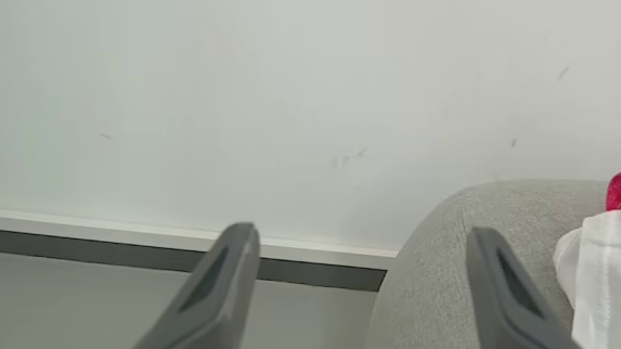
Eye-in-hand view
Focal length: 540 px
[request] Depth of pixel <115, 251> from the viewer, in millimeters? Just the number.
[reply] 724
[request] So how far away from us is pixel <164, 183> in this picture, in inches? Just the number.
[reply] 26.4
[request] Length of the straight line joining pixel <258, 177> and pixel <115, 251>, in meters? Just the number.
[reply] 0.229
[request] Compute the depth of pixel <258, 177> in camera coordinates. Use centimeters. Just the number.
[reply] 65.5
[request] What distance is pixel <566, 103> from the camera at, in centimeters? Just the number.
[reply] 57.5
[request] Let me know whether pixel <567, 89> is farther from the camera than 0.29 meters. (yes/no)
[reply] Yes.
